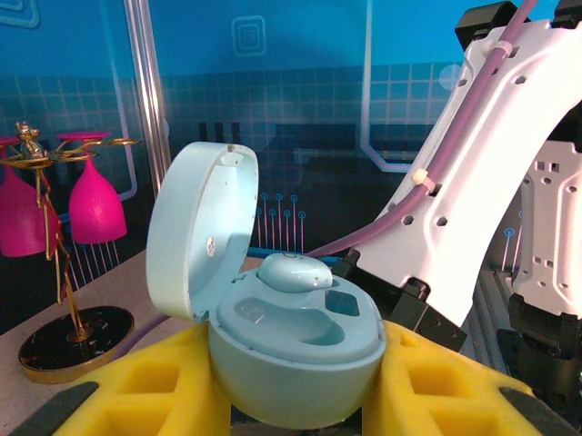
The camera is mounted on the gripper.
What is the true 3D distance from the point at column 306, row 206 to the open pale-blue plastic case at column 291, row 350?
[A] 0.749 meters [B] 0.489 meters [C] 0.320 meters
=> A
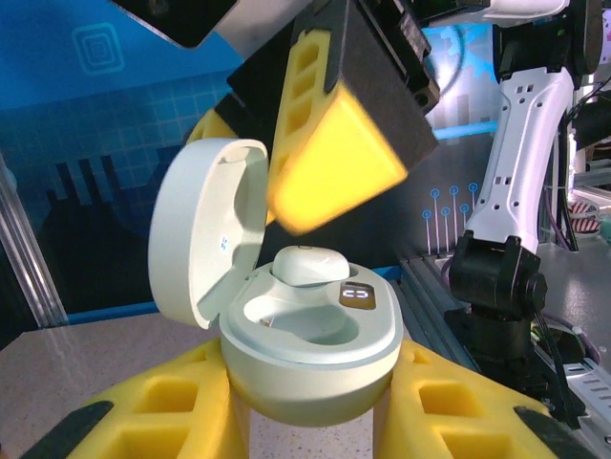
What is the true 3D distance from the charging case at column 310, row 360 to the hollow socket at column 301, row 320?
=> 0.018 meters
